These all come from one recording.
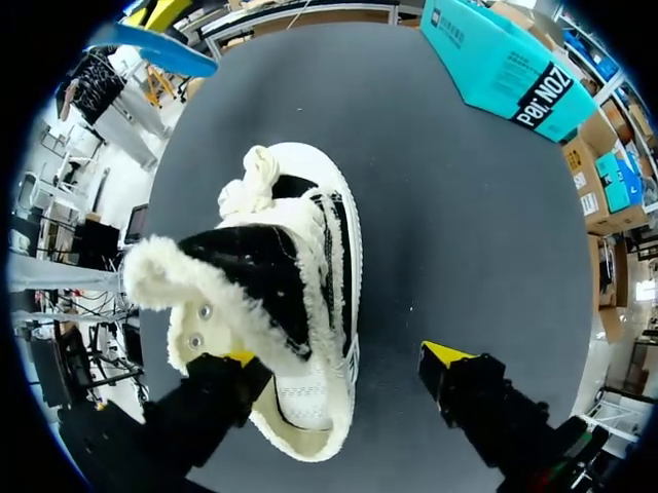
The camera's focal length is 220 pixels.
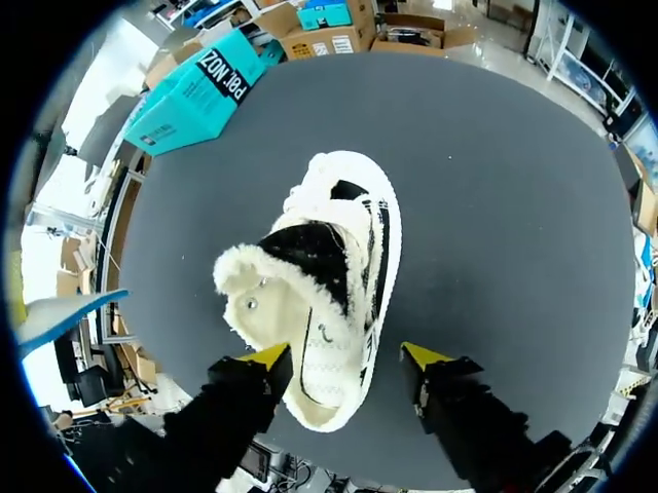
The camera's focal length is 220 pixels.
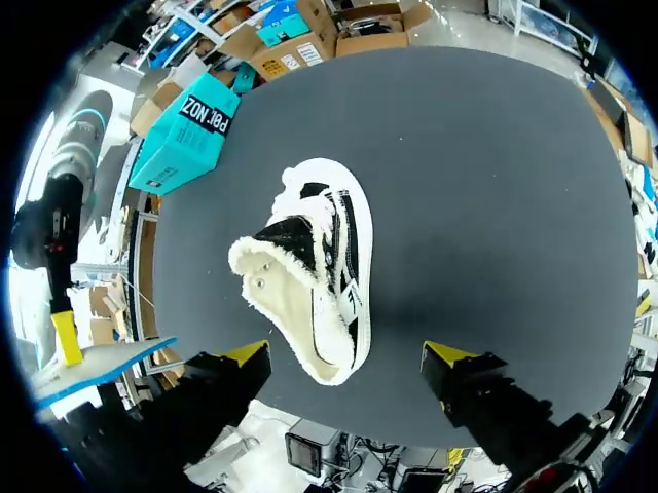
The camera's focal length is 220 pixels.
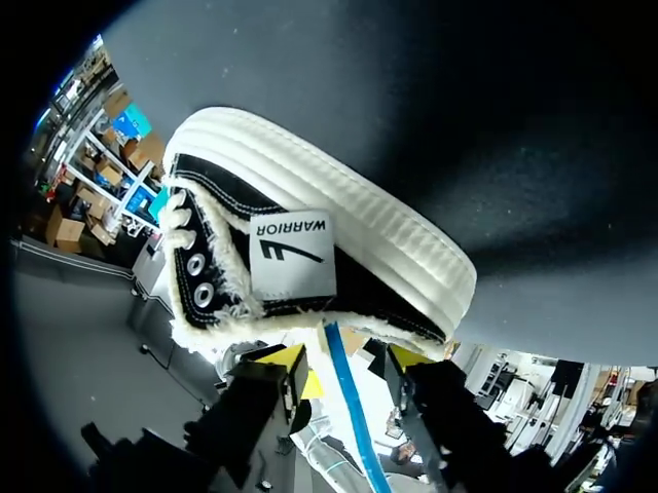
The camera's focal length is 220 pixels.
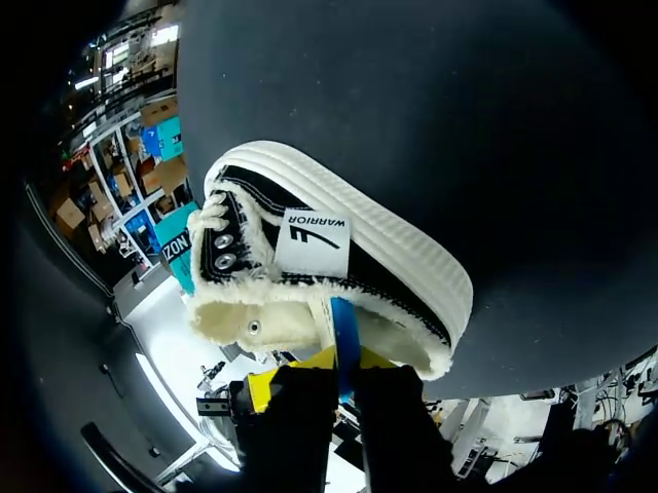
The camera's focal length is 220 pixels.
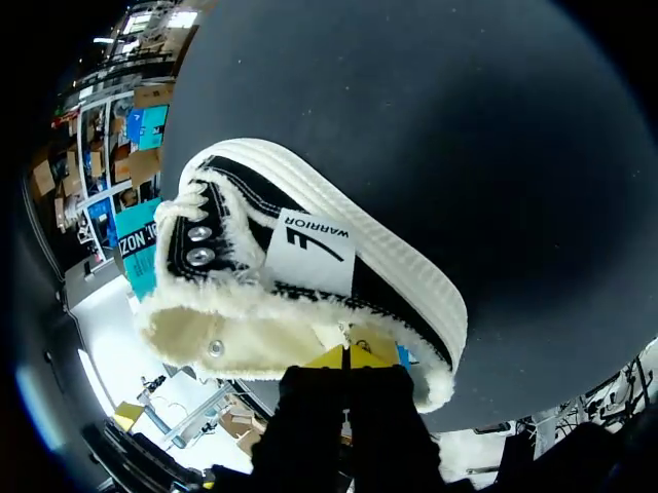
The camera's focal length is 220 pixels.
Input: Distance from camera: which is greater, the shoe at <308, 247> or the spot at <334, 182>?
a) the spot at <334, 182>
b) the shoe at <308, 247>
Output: a
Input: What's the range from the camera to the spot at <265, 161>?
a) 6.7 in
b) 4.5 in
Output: b
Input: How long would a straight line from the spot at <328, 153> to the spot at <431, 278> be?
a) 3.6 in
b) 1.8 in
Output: a
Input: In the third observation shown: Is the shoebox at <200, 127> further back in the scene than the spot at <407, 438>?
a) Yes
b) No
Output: a
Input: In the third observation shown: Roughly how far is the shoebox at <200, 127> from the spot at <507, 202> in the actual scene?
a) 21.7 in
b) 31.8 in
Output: a
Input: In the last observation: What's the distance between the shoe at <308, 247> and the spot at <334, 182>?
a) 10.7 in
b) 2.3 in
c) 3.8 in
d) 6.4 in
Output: b
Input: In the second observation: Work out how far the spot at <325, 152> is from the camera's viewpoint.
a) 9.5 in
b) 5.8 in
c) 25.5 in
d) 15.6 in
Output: a
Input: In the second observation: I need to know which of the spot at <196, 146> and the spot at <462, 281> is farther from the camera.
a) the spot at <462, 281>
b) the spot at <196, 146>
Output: b
